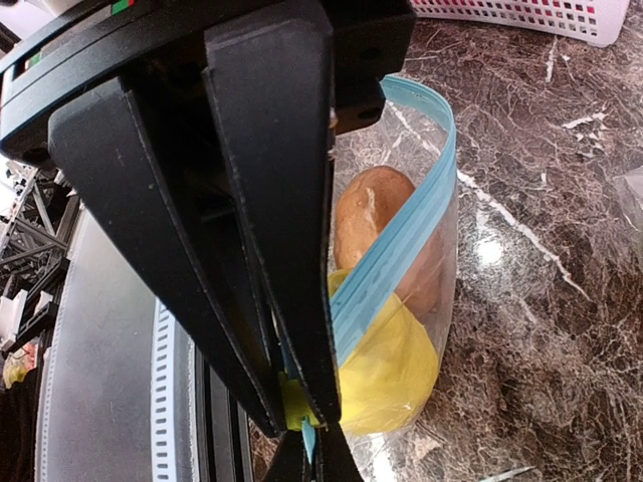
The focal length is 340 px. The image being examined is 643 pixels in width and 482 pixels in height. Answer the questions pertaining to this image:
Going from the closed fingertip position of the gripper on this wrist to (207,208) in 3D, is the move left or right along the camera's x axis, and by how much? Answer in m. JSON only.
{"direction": "left", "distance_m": 0.030}

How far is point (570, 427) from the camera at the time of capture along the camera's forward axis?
12.5cm

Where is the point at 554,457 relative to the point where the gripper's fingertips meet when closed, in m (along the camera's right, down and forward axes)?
(0.124, 0.059, 0.029)

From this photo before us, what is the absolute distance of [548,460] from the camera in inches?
4.86

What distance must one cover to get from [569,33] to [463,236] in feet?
0.748

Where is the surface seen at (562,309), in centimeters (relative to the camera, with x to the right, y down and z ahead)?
(14.0, 3.8, 15.6)

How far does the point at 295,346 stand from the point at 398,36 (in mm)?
72

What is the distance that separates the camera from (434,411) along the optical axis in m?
0.171

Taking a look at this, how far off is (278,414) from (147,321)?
34.0 centimetres

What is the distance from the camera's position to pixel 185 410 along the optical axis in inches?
10.44

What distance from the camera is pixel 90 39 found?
0.047 meters

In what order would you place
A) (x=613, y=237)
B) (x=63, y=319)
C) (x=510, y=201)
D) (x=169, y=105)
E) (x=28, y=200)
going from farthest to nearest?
(x=28, y=200) > (x=63, y=319) > (x=510, y=201) > (x=613, y=237) > (x=169, y=105)

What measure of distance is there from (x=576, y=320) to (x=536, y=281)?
34 mm

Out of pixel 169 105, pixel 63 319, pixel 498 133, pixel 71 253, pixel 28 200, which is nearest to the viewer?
pixel 169 105

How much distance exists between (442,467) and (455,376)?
0.176 ft

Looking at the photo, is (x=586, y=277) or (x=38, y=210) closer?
(x=586, y=277)

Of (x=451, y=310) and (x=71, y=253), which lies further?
(x=71, y=253)

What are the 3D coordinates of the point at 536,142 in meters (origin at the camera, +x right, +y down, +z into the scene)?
(0.163, -0.073, 0.207)

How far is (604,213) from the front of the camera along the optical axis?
16.0cm

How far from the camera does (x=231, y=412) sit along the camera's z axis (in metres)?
0.242

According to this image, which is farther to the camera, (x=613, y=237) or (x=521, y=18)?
(x=521, y=18)

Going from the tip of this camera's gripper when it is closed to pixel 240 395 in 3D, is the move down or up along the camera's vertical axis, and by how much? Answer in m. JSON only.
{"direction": "up", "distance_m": 0.021}

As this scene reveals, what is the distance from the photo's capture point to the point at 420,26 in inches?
13.58

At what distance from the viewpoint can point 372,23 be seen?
63 mm

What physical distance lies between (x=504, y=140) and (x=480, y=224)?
0.075 meters

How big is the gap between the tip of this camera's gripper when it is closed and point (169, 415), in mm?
247

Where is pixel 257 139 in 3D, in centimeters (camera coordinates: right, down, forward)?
(-0.8, -1.5, 4.9)
